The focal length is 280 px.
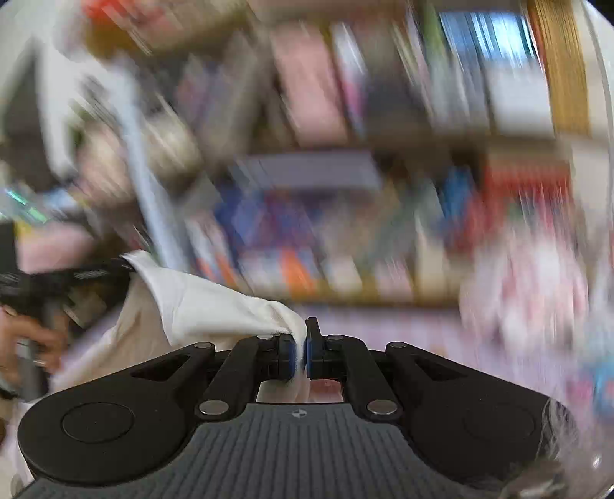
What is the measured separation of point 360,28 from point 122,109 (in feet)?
1.710

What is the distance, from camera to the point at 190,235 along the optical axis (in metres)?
0.590

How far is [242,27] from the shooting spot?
1.290 ft

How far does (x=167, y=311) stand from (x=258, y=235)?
0.476 meters

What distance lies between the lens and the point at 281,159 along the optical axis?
1.545 feet

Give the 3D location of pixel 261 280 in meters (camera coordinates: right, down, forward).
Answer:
(-0.075, 0.054, 0.592)

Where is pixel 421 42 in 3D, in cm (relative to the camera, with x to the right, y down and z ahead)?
(17.9, -30.5, 29.7)

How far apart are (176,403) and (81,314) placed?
30.99 inches

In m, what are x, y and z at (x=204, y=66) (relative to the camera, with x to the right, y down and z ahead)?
(-0.188, -0.381, 0.465)

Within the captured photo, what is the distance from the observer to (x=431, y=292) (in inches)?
18.50

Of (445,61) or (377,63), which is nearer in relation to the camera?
(445,61)

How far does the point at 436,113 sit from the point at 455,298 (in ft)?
1.018

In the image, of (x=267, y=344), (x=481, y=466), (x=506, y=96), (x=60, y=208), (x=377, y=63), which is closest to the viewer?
(x=481, y=466)

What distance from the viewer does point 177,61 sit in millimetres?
476

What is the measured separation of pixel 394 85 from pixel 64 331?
92.9 cm

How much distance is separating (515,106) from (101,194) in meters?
0.911

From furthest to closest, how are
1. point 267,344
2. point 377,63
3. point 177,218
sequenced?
point 177,218 → point 377,63 → point 267,344

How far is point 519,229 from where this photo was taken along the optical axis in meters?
0.350

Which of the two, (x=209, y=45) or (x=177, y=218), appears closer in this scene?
(x=209, y=45)

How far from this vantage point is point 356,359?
0.079 m

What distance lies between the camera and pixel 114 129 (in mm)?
564

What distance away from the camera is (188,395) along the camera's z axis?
0.063m
